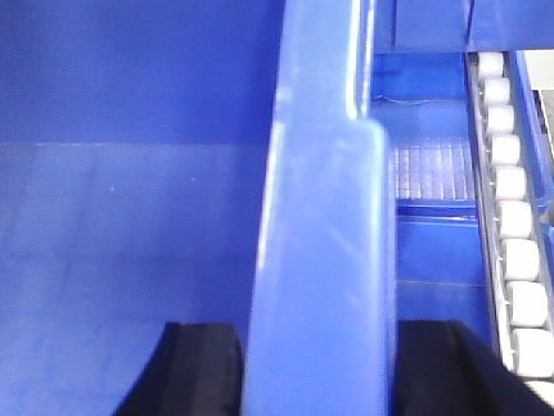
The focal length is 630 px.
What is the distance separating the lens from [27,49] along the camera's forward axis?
0.897 ft

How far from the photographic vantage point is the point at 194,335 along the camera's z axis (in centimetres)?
10.5

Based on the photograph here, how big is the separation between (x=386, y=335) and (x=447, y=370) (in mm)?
10

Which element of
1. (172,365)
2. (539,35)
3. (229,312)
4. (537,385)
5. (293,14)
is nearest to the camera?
(172,365)

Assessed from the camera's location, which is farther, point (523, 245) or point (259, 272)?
point (523, 245)

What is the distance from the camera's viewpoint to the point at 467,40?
569 mm

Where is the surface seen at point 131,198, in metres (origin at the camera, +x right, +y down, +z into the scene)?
(-0.071, -0.005, 0.316)

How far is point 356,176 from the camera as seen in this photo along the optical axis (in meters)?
0.12

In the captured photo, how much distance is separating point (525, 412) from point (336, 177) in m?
0.05

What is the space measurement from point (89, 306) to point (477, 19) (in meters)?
0.42

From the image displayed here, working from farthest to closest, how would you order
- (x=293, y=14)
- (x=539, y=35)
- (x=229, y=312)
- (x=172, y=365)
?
(x=539, y=35), (x=229, y=312), (x=293, y=14), (x=172, y=365)

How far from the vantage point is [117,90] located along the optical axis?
11.61 inches

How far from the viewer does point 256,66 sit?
0.956 feet

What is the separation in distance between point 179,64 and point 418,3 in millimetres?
319

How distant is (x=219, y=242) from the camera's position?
0.990ft

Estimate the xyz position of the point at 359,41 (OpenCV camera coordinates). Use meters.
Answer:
(0.018, -0.037, 0.139)

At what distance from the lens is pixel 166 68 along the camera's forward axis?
28.0 centimetres

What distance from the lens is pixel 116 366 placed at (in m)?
0.28

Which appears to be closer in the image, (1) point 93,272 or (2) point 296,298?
(2) point 296,298

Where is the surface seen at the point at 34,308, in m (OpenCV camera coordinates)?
(-0.109, 0.045, 0.294)

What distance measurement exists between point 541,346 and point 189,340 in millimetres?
367

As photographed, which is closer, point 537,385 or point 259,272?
point 259,272
